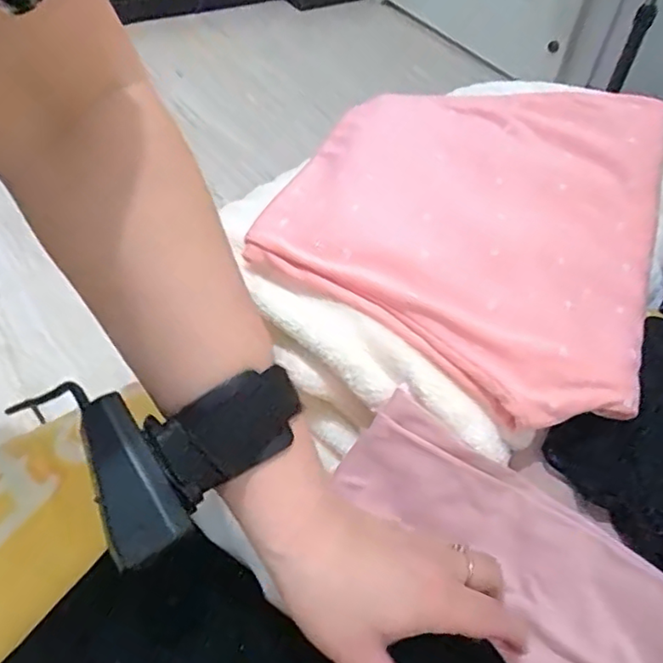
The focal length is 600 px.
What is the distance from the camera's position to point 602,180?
0.440m

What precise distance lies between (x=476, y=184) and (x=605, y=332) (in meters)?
0.136

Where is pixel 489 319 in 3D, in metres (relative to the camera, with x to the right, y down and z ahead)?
(0.093, -0.007, 0.355)

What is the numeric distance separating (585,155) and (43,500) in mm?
446

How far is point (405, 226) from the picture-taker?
1.295 feet

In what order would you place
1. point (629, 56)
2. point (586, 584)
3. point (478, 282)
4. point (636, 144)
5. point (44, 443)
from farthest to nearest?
point (629, 56) > point (636, 144) > point (44, 443) > point (478, 282) > point (586, 584)

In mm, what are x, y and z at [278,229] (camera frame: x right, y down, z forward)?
(-34, -65, 385)

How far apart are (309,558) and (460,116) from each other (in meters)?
0.375

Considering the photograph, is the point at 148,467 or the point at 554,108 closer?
the point at 148,467

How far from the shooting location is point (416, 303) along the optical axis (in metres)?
0.353

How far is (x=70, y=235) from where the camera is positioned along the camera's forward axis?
9.79 inches

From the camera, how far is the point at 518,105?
489mm

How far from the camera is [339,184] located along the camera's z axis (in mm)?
428

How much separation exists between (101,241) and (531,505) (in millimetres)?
268

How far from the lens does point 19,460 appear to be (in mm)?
396

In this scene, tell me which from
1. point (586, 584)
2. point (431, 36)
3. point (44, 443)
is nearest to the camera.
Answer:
point (586, 584)

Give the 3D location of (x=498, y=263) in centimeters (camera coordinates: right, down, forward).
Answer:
(10.5, -4.3, 38.0)

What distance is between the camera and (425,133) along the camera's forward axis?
0.474 meters

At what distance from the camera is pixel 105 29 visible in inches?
9.03

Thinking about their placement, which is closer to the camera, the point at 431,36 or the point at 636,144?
the point at 636,144

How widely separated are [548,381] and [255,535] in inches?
7.61

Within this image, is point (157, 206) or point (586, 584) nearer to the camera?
point (157, 206)
